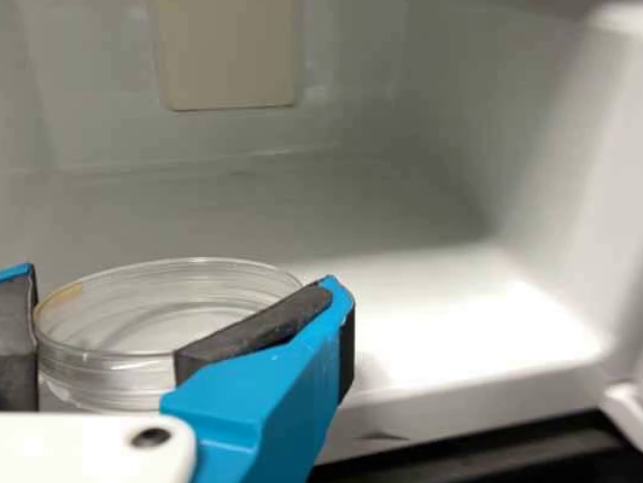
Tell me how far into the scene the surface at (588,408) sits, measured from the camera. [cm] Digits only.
27.8
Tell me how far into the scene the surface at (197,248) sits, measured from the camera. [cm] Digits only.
36.4
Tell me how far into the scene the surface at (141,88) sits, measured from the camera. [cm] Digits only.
42.4
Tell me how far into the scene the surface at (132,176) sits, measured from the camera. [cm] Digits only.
45.5
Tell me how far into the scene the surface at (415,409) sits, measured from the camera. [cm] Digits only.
25.0
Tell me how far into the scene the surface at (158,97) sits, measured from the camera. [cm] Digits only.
43.0
